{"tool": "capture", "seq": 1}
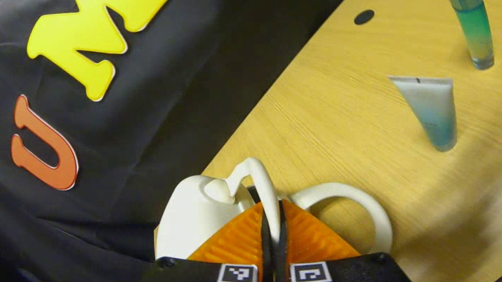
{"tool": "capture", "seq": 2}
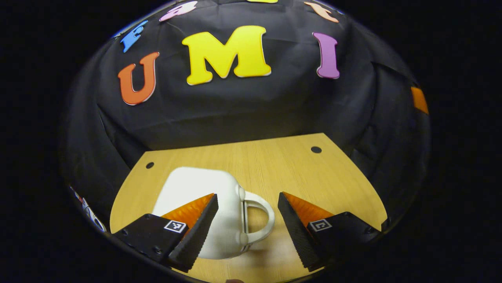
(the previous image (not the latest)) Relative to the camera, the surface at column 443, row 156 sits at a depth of 0.180 m.
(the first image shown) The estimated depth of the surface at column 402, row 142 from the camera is 0.232 m.
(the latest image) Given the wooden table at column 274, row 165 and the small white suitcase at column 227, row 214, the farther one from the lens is the wooden table.
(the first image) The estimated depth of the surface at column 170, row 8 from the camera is 0.382 m.
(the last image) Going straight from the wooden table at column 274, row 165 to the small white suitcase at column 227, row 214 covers 0.324 m.
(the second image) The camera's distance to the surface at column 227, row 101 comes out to 0.456 m.
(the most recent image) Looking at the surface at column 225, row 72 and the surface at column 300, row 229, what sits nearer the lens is the surface at column 300, row 229.
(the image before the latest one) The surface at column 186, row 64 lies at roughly 0.463 m from the camera.
